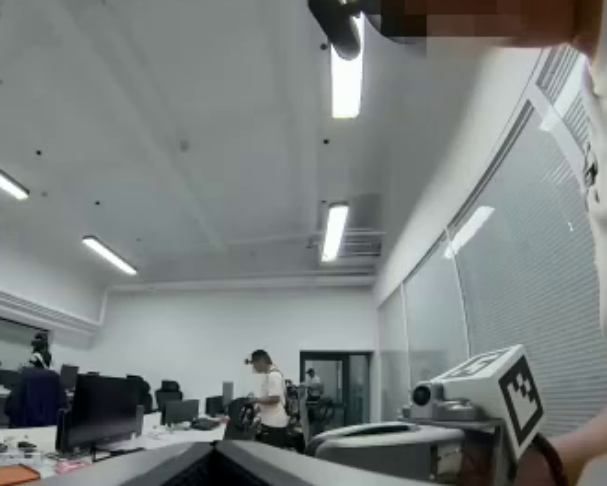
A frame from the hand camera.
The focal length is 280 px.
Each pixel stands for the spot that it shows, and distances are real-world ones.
How much is the distance from pixel (114, 369) to pixel (258, 137)?
Answer:
Around 4.58 meters.
Please report the distance between the lens and pixel (114, 369).
Answer:
The depth is 3.88 meters.
For this image, determine the depth of pixel (59, 358).
Answer:
The camera is 3.31 meters from pixel (59, 358).
